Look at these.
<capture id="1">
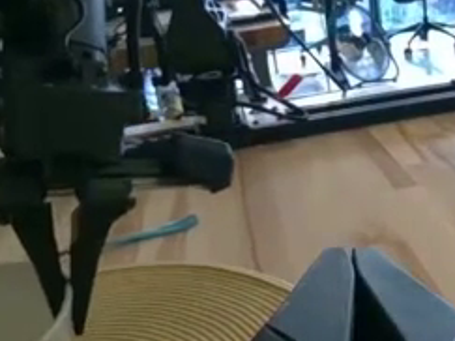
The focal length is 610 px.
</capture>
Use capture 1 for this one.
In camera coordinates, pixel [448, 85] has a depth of 793 mm.
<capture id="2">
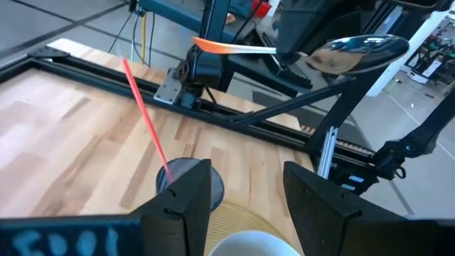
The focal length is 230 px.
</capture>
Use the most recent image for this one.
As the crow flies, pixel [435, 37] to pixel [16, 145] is 5888 mm.
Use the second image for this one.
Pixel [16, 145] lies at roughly 375 mm from the camera.
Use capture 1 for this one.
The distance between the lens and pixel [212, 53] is 707 mm.
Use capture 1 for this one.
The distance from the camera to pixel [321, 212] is 551 mm.
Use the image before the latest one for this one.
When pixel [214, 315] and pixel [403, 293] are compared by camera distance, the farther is pixel [214, 315].
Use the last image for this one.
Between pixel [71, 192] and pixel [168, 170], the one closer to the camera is pixel [168, 170].
